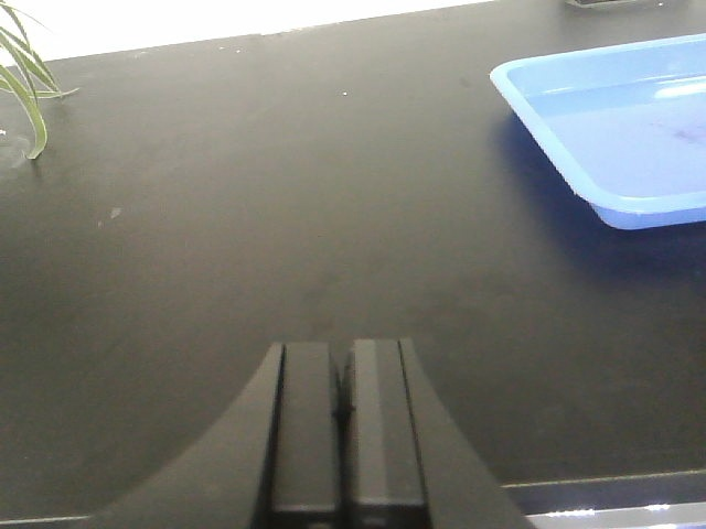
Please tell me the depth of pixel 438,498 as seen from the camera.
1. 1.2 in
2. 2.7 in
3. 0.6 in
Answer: 2
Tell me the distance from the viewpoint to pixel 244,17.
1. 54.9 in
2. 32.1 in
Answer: 2
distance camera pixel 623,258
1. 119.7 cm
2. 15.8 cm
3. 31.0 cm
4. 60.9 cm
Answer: 3
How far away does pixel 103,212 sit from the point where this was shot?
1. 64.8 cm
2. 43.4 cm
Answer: 2
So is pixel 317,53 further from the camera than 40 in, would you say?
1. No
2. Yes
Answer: 1
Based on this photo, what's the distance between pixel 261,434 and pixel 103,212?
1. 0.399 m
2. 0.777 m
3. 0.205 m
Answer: 1
